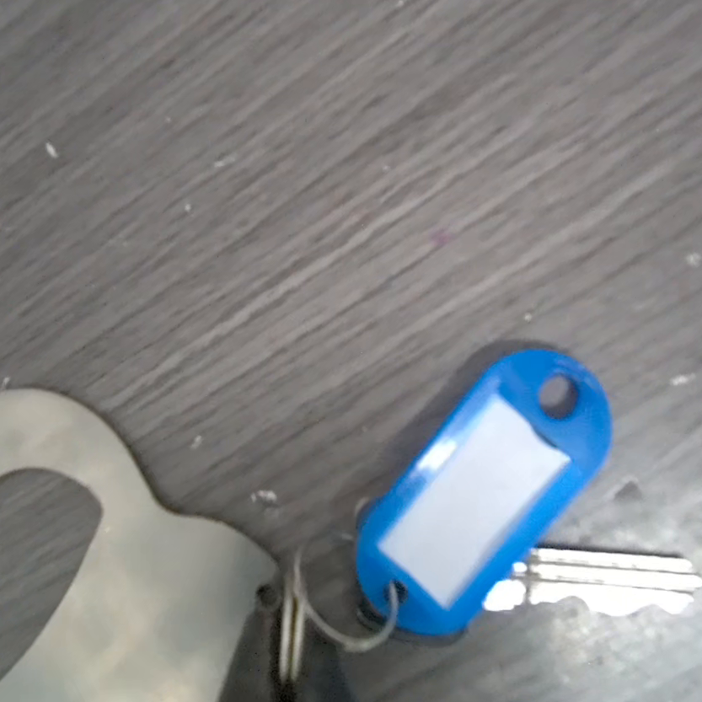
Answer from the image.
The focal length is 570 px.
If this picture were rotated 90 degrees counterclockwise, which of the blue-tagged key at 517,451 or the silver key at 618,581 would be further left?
the blue-tagged key

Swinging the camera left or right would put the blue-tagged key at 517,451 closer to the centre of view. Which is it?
right

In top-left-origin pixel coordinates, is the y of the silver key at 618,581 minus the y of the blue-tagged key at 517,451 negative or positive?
positive

